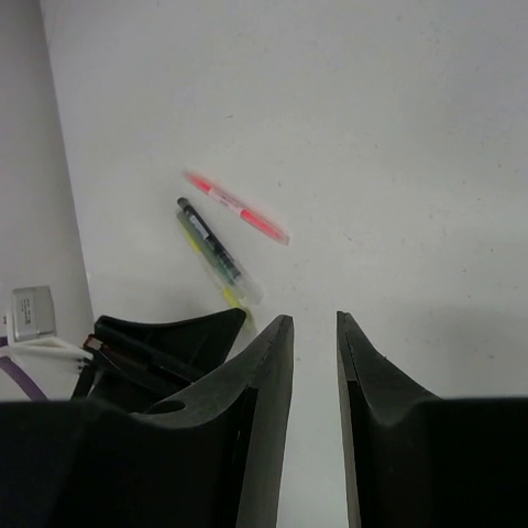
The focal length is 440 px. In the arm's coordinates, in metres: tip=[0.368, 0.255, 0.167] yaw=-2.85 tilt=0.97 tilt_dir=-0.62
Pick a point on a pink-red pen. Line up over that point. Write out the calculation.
Pink-red pen: at (201, 182)
Where the gripper would land: (481, 269)
Offset right in the picture ~ -0.271 m
Offset up in the picture ~ 0.057 m
Picture right, in the arm's axes = (cos(yaw), sin(yaw)) = (cos(-2.85), sin(-2.85)) = (-0.958, -0.287)
Picture up, in the arm's axes = (-sin(yaw), cos(yaw)) = (0.287, -0.958)
Move = offset right * picture right + offset up * picture up = -0.271 * (-0.958, -0.287) + 0.057 * (0.287, -0.958) = (0.276, 0.023) m
Target = tip + move = (0.368, 0.255) + (0.276, 0.023) = (0.644, 0.278) m
Length of the move = sqrt(0.276**2 + 0.023**2) = 0.277 m
Lined up to begin with (within 0.02 m)? 0.277 >= 0.02, so no
